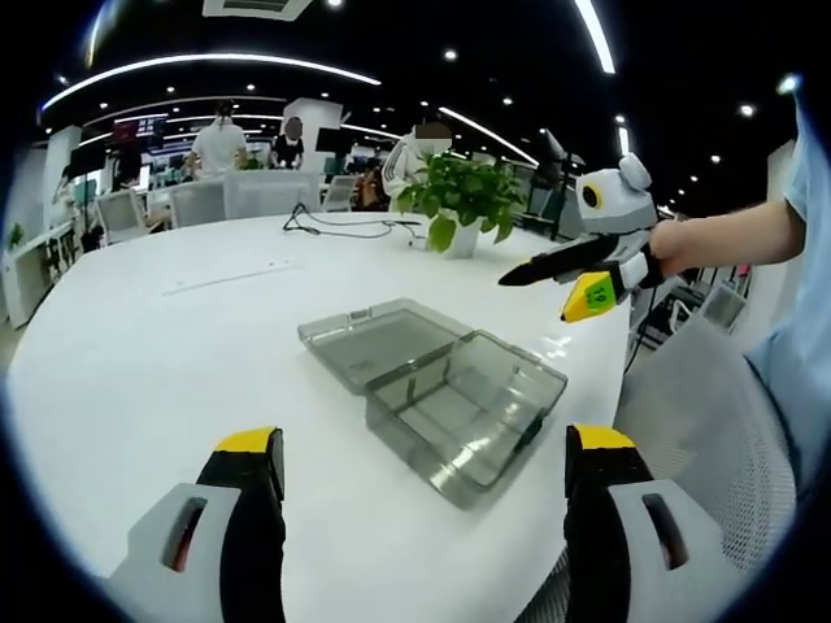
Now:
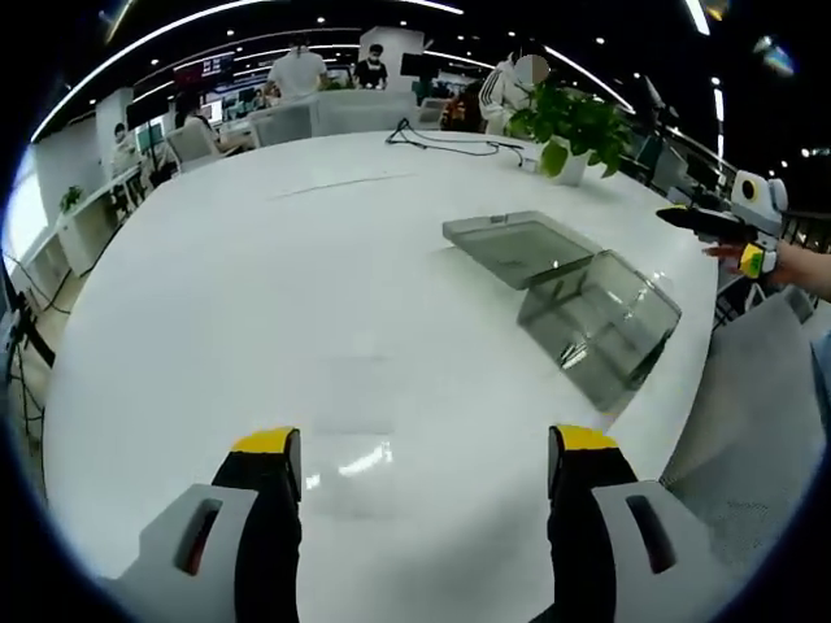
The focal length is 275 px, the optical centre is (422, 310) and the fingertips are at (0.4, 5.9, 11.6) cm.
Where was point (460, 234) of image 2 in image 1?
[315, 336]
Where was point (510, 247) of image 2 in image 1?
[369, 344]
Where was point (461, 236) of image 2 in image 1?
[316, 339]
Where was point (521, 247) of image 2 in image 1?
[381, 342]
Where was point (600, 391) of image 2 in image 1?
[465, 487]
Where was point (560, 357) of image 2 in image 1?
[413, 460]
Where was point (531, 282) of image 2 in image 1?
[370, 387]
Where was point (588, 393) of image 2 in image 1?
[449, 493]
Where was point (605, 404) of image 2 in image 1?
[471, 500]
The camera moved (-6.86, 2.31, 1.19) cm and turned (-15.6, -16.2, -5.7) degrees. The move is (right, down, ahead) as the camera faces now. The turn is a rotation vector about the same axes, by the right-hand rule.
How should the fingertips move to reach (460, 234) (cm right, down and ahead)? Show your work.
In image 1: (315, 336)
Lens distortion: too large to triangulate
Depth by eye ≈ 27.3 cm
Right of the camera ≈ 3.9 cm
Down from the camera ≈ -7.8 cm
From the fingertips = (right, down, depth) - fingertips = (3.9, -7.8, 27.3) - (0.4, 5.9, 11.6) = (3.5, -13.7, 15.7) cm
Between the fingers? no
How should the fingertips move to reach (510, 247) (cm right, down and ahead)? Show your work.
In image 1: (369, 344)
Lens distortion: too large to triangulate
Depth by eye ≈ 26.6 cm
Right of the camera ≈ 9.0 cm
Down from the camera ≈ -6.4 cm
From the fingertips = (right, down, depth) - fingertips = (9.0, -6.4, 26.6) - (0.4, 5.9, 11.6) = (8.6, -12.3, 15.0) cm
Between the fingers? no
